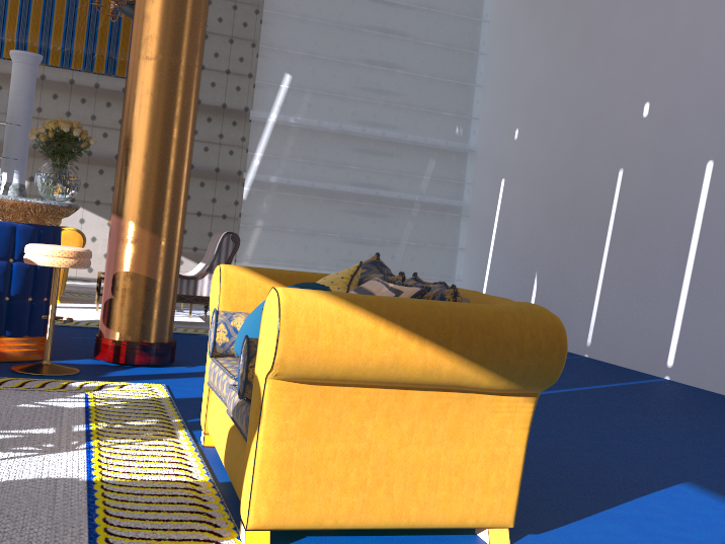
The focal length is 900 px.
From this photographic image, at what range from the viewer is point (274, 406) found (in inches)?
112

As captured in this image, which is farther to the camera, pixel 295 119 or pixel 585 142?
pixel 295 119

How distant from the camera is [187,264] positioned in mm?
12649

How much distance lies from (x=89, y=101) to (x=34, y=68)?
16.9ft

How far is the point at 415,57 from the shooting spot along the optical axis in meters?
13.3

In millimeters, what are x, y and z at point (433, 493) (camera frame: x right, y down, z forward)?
(241, 744, 3028)

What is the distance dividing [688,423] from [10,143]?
5436 mm

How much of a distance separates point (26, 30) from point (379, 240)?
5.43 metres

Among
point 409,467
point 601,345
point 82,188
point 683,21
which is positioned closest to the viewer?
point 409,467

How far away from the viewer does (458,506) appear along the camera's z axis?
10.0 feet

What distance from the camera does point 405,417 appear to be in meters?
2.96

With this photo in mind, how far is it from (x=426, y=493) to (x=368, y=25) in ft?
35.8

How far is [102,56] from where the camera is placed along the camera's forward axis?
12083 mm

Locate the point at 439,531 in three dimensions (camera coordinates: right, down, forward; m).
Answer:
(0.28, 0.93, 3.23)

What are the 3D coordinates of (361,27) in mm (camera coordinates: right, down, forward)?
(-7, -3548, 13002)

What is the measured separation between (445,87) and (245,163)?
3.20m

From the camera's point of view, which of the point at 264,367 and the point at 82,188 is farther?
the point at 82,188

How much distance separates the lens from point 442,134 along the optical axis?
1346 centimetres

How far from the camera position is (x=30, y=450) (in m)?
3.84

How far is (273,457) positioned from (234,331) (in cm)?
118

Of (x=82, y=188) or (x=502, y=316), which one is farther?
(x=82, y=188)

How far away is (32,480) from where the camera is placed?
3407 mm

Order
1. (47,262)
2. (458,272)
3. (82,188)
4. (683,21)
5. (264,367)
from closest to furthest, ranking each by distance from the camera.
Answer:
1. (264,367)
2. (47,262)
3. (683,21)
4. (82,188)
5. (458,272)
